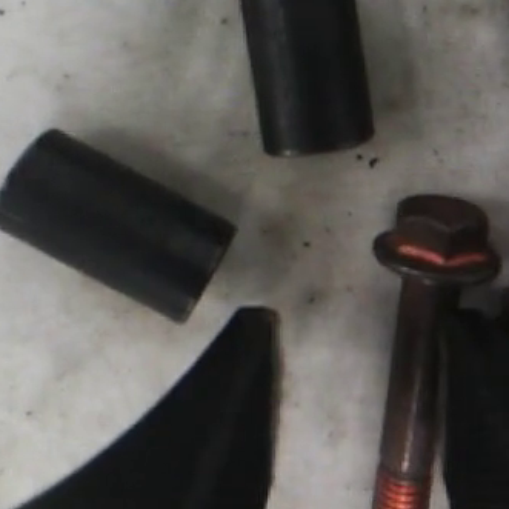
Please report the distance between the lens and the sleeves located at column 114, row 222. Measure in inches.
4 in

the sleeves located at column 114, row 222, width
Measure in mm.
17 mm

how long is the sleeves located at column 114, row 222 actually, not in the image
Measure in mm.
33 mm

